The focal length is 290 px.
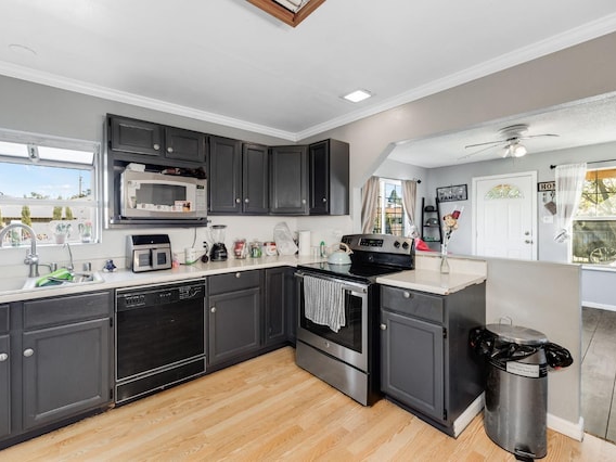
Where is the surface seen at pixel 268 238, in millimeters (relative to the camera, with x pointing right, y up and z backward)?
(-515, -91, -3692)

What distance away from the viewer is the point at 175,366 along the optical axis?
2296 mm

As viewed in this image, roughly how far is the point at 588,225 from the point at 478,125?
13.8 feet

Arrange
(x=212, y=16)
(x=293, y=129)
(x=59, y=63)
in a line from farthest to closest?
1. (x=293, y=129)
2. (x=59, y=63)
3. (x=212, y=16)

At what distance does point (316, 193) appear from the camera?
3.26m

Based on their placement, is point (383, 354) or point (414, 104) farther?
point (414, 104)

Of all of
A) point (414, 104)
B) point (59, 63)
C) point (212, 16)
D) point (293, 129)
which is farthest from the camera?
point (293, 129)

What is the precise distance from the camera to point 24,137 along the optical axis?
87.0 inches

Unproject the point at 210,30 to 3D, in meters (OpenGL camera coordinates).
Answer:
(-0.60, 1.23, -1.75)

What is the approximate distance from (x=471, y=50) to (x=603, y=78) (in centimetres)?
74

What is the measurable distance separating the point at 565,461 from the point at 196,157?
3428 mm

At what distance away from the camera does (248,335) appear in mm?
2766

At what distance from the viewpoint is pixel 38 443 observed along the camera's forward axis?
1713 millimetres

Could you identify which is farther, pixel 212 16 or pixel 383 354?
pixel 383 354

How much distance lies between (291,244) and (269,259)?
1.74ft

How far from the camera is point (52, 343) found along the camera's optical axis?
176 cm

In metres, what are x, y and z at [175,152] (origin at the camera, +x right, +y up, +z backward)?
(-1.25, 0.73, -2.65)

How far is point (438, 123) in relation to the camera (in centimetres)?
249

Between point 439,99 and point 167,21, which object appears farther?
point 439,99

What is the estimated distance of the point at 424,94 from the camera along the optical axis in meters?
2.56

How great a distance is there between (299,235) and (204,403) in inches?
80.0

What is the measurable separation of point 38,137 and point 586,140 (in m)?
6.71

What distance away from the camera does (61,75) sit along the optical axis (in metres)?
2.20
